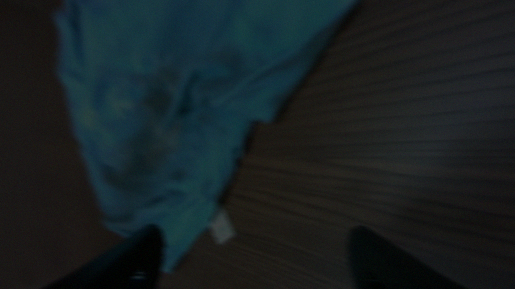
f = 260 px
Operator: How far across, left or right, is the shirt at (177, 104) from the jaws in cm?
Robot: left 9.1 centimeters
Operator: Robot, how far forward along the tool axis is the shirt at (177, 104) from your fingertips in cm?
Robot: approx. 21.9 centimeters
